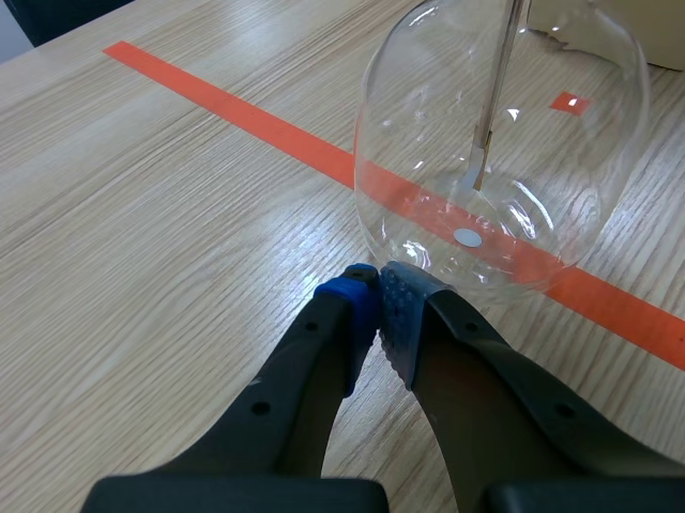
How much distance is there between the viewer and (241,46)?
311 millimetres

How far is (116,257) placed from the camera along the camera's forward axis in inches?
7.98

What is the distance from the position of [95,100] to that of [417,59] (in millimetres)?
222

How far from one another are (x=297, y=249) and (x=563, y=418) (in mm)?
143

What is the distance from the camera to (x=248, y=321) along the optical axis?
6.85 inches

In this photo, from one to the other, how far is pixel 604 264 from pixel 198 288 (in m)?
0.17

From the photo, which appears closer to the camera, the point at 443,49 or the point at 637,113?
the point at 637,113

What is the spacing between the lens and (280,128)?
0.25 metres

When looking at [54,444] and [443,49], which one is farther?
[443,49]

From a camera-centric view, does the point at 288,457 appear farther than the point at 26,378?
No

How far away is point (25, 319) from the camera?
0.614 feet

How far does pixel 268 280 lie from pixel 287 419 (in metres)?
0.12

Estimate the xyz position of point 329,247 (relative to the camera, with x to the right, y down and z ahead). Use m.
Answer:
(-0.008, -0.008, 0.192)

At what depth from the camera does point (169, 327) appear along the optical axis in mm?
176

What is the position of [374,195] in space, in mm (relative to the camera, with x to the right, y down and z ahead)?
(14, -35, 206)

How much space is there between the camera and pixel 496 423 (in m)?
0.08

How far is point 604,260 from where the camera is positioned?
0.17 metres
